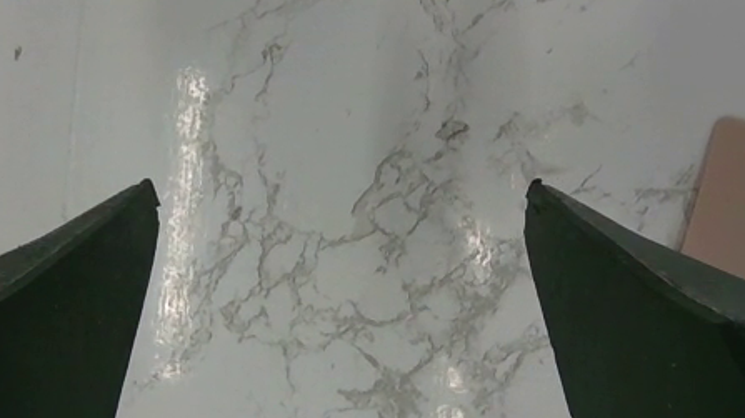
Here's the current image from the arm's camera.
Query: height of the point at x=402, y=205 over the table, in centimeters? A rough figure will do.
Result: It's 0 centimetres up.
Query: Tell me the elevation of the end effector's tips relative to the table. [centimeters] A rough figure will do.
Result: The tips are 12 centimetres up.
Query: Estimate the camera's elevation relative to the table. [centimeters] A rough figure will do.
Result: It's 27 centimetres up.
